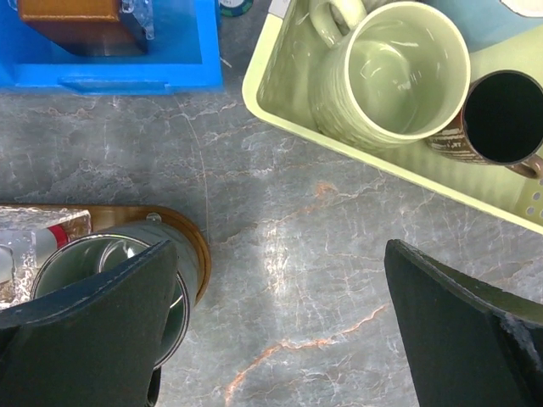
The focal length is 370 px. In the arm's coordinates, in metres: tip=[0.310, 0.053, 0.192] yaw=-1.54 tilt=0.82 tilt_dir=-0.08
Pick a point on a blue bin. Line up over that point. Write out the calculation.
Blue bin: pixel (7, 59)
Going straight down, the gripper lands at: (257, 207)
Gap right in the image ≈ -0.166 m
Gap up in the image ≈ 0.103 m
Image right, in the arm's axes = (cos(yaw), sin(yaw)) = (cos(-1.54), sin(-1.54)) = (0.031, -1.000)
Image up, in the arm's axes = (-sin(yaw), cos(yaw)) = (1.000, 0.031)
Move = gap right × image right + gap up × image up = -0.166 × (0.031, -1.000) + 0.103 × (1.000, 0.031) = (0.098, 0.169) m
New position = tip + move = (0.310, 0.053) + (0.098, 0.169) = (0.408, 0.222) m
Length of the move = √(0.098² + 0.169²) = 0.195 m
Already lined up (within 0.02 m)? 0.195 ≥ 0.02, so no
